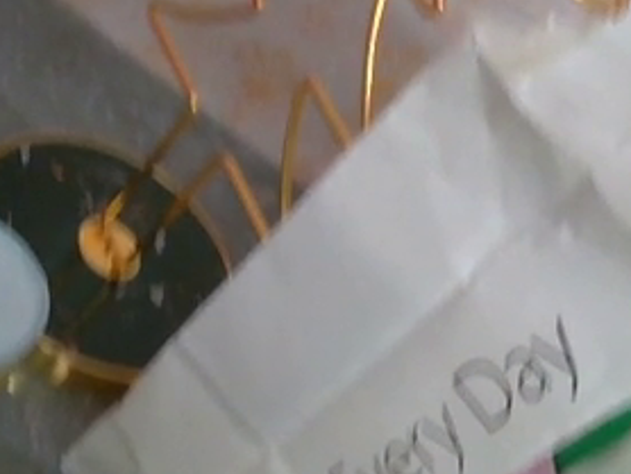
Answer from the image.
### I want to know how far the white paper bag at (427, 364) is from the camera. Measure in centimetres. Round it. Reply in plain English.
The picture puts the white paper bag at (427, 364) at a depth of 28 cm.

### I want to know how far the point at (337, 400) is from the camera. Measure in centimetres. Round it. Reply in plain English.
The picture puts the point at (337, 400) at a depth of 31 cm.

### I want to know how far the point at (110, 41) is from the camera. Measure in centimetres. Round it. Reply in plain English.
The picture puts the point at (110, 41) at a depth of 62 cm.

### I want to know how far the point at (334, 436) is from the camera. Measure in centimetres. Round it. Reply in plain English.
The picture puts the point at (334, 436) at a depth of 31 cm.

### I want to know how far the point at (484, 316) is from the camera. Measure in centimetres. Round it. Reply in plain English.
The picture puts the point at (484, 316) at a depth of 27 cm.

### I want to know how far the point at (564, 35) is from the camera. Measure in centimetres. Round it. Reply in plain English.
The picture puts the point at (564, 35) at a depth of 29 cm.

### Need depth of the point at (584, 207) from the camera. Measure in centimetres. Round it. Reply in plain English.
The point at (584, 207) has a depth from the camera of 25 cm.

